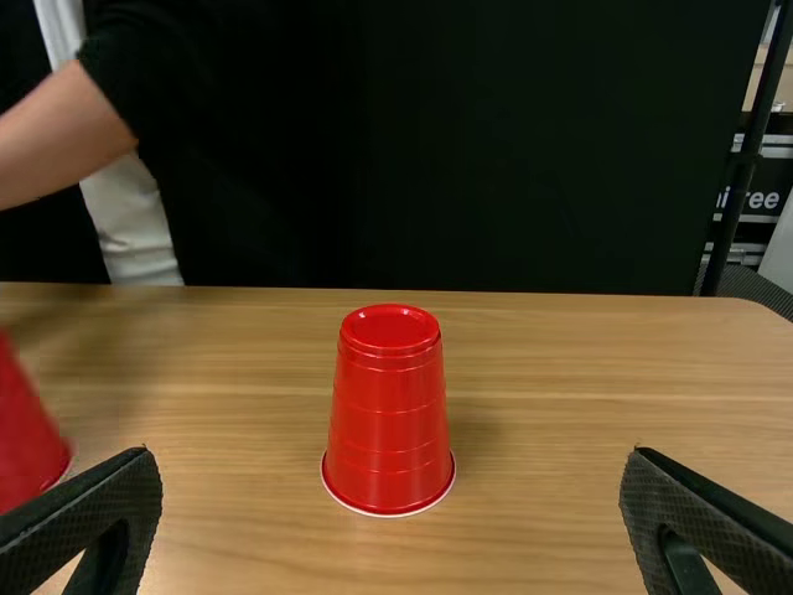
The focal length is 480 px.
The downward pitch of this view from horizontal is 24 deg.
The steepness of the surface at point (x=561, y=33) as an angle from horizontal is 90 deg.
